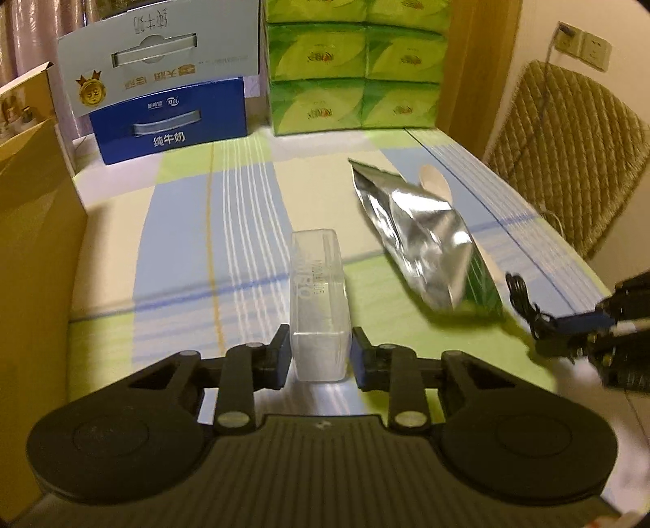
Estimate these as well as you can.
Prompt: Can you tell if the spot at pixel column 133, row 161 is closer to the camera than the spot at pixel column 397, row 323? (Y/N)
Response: N

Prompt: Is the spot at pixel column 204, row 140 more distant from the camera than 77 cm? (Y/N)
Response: N

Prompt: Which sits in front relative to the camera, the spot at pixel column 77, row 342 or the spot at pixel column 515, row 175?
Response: the spot at pixel column 77, row 342

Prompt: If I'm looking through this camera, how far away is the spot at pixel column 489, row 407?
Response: 5.9 cm

